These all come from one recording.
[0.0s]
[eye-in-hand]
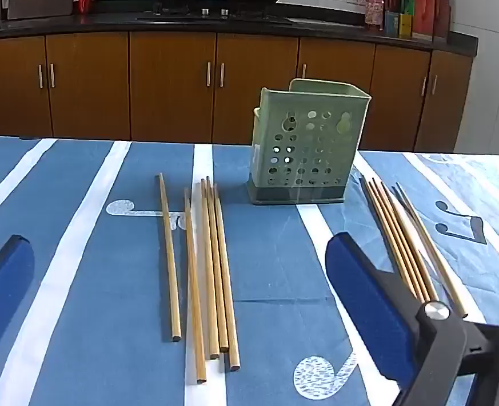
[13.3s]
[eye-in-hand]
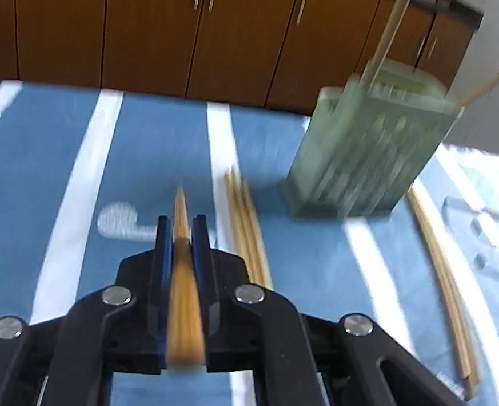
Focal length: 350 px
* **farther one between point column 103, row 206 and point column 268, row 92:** point column 268, row 92
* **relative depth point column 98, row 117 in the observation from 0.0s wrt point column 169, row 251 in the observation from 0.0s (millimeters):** 1118
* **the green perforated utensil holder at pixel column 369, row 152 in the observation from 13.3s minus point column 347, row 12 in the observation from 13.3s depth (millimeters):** -1071
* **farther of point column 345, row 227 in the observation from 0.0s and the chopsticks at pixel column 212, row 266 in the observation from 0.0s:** point column 345, row 227 in the observation from 0.0s
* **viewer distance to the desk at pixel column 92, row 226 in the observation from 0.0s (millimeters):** 357
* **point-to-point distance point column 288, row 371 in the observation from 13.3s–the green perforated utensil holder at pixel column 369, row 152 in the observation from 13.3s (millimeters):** 258
